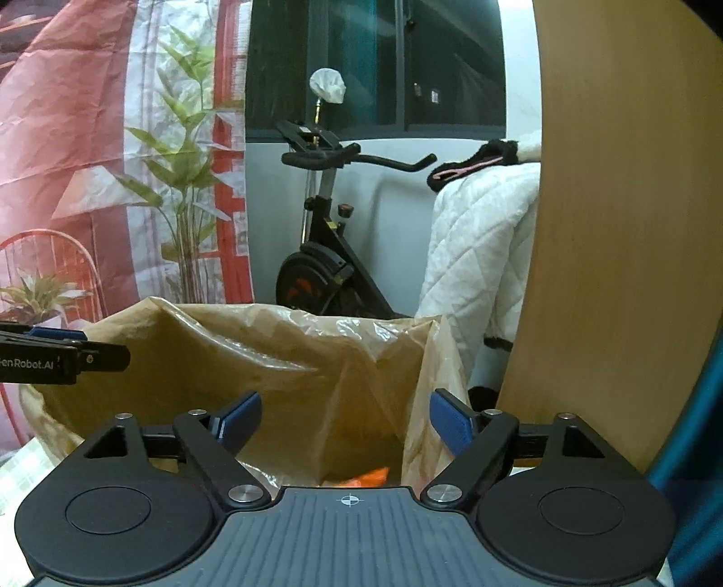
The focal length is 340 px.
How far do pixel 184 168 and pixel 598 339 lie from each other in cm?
114.5

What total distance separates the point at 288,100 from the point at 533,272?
166.5 cm

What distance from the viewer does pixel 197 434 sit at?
0.252 ft

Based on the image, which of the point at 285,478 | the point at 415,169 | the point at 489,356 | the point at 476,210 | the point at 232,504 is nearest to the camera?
the point at 232,504

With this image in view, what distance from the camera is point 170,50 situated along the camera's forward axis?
0.698m

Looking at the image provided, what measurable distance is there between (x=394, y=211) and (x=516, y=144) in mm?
746

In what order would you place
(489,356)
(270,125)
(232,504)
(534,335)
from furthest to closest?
(270,125) → (489,356) → (534,335) → (232,504)

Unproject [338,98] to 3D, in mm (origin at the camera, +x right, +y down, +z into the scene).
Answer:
(-71, -1112, 1489)

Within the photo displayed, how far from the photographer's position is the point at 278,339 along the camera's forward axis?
0.323m

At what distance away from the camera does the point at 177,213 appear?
36.97 inches

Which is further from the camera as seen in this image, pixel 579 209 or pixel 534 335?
pixel 534 335

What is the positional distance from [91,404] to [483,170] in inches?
34.26

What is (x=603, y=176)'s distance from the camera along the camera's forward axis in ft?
1.141

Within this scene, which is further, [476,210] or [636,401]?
[476,210]

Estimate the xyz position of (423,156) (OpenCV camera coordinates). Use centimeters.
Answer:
(28.3, -62.8, 122.2)

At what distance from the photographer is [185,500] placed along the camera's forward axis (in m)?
0.050

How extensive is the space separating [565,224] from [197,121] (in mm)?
1049

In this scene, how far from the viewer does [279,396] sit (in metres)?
0.333

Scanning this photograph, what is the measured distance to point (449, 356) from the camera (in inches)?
10.52

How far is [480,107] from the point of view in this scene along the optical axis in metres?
1.165

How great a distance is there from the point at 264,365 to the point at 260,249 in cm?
127.7

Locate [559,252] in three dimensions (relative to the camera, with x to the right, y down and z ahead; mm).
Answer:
(311, -93, 432)

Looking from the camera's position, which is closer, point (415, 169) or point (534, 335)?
point (534, 335)
